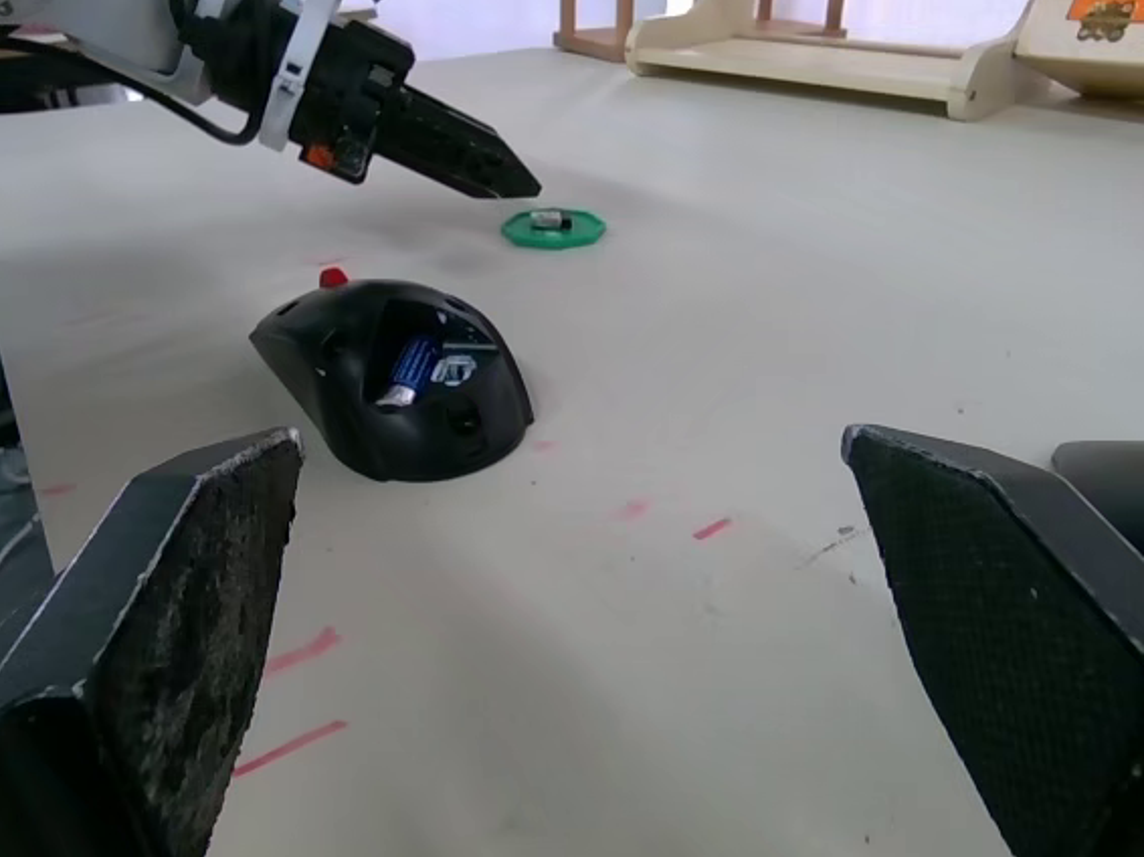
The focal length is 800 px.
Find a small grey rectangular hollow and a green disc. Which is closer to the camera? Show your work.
Small grey rectangular hollow: pixel (162, 631), depth ≈ 6.3 cm
Green disc: pixel (526, 231), depth ≈ 36.8 cm
Comparison: 6.3 < 36.8
Answer: small grey rectangular hollow
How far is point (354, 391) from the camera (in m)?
0.217
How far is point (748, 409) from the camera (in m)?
0.235
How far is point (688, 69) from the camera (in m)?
0.756
